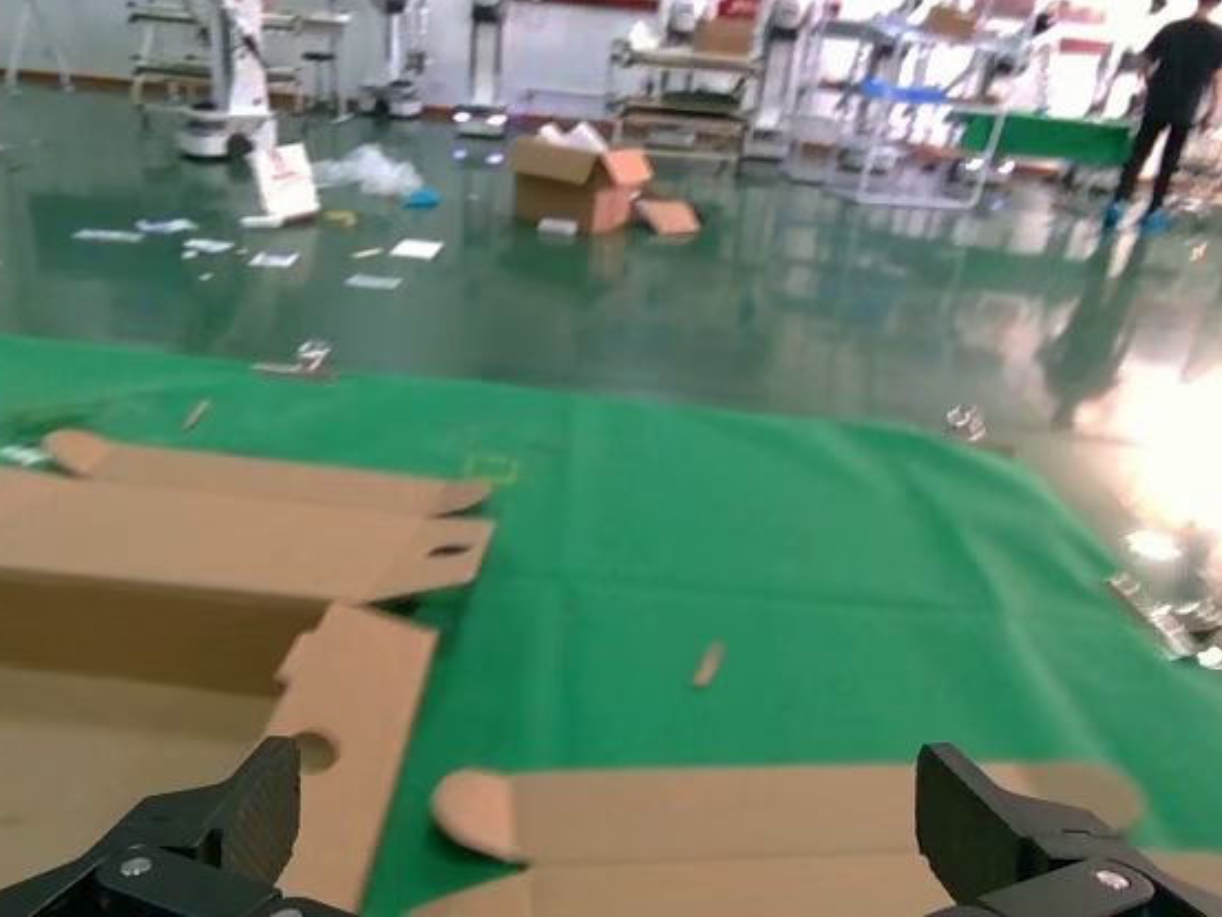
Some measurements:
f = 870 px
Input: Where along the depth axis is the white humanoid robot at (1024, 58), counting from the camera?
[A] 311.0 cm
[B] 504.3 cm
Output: [B]
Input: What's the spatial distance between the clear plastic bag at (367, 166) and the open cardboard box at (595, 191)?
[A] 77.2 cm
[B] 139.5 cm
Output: [B]
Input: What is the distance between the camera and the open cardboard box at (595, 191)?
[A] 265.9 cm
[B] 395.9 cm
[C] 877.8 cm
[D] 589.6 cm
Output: [B]
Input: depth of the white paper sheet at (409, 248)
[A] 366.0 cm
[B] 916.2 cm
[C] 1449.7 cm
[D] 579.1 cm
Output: [A]
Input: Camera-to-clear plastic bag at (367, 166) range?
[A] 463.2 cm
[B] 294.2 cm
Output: [A]
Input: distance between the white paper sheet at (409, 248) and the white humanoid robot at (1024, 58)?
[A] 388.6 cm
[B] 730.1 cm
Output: [A]
